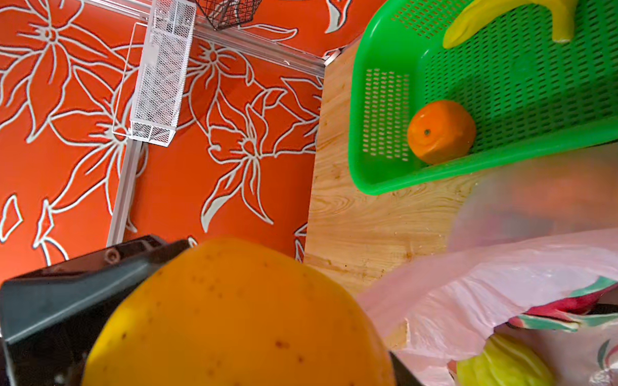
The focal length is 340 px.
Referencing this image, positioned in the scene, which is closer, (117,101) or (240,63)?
(117,101)

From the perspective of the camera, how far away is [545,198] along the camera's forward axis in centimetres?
31.5

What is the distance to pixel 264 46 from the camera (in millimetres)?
841

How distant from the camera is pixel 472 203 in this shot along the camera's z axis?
14.73 inches

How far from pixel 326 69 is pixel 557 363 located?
69.3 centimetres

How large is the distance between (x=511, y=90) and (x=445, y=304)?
272 mm

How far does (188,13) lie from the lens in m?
0.64

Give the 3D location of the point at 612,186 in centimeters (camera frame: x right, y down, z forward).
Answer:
(20.7, -0.6, 29.1)

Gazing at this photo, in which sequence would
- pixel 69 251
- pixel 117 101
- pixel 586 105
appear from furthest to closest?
pixel 117 101 > pixel 69 251 > pixel 586 105

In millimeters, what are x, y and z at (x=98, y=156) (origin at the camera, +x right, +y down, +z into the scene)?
(-448, -72, 658)

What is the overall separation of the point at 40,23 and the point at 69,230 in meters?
0.42

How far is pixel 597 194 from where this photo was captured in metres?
0.29

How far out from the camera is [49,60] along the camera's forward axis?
62.3 centimetres

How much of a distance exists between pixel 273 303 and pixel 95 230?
2.342 feet

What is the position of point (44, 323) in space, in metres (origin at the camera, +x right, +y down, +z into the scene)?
(-0.089, 0.042, 0.103)

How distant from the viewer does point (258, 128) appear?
33.10 inches

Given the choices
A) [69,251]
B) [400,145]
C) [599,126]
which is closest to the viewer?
[599,126]

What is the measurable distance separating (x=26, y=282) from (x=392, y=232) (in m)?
0.53

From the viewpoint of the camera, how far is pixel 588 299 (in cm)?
31.4

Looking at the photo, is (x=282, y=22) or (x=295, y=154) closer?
(x=282, y=22)

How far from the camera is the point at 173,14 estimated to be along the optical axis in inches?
24.76

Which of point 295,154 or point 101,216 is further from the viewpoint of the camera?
point 295,154

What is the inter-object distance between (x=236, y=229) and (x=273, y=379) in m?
0.74
